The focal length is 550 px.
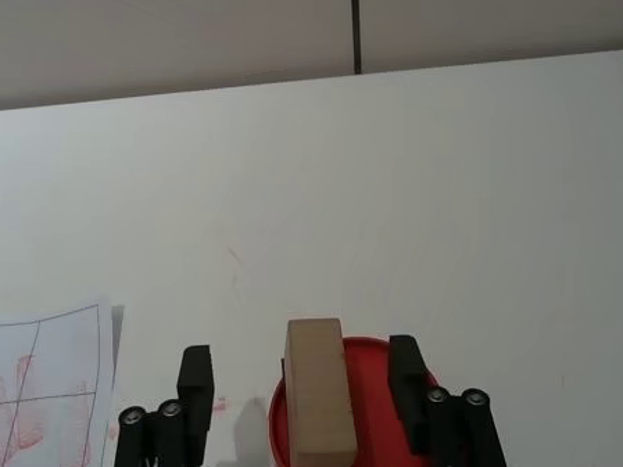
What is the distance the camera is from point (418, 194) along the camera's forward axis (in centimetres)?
27.6

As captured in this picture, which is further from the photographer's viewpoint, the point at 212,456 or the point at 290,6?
the point at 290,6

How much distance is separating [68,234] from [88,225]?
11mm

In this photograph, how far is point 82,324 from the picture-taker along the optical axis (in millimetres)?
243

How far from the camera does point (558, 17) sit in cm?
33.7

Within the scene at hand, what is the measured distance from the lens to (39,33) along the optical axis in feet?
1.12

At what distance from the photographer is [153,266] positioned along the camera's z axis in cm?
26.1

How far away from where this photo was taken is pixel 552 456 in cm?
19.8

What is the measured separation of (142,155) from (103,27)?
9.9cm

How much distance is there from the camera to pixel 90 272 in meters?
0.26

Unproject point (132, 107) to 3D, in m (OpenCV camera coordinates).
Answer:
(-0.114, -0.080, 0.339)

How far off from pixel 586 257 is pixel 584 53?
172mm

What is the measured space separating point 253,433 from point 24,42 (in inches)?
11.59

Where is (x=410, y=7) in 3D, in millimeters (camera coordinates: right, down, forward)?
(60, -139, 332)

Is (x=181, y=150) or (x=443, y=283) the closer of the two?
(x=443, y=283)

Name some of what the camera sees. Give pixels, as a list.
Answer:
- stamp (318, 408)

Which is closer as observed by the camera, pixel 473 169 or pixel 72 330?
pixel 72 330

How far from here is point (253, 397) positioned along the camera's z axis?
217 mm
